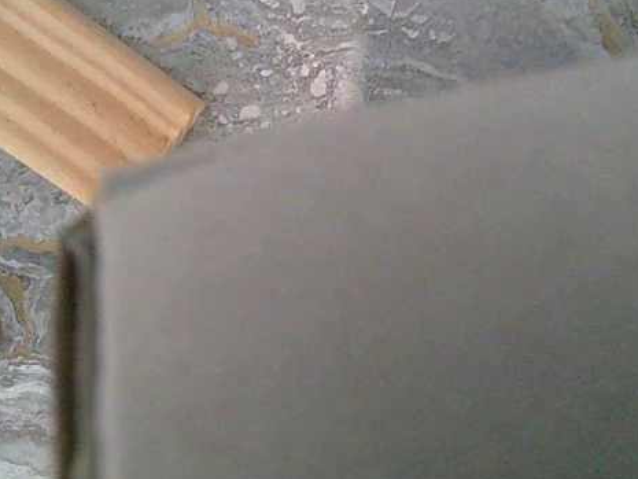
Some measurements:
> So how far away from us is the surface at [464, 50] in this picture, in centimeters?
about 11.3 cm
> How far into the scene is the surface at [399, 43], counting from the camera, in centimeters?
about 11.2 cm
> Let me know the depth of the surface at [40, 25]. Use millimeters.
about 94 mm
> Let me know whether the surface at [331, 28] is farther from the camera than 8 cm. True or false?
true
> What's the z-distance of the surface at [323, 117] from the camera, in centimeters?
about 11.6 cm
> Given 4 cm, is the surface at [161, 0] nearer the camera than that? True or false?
false
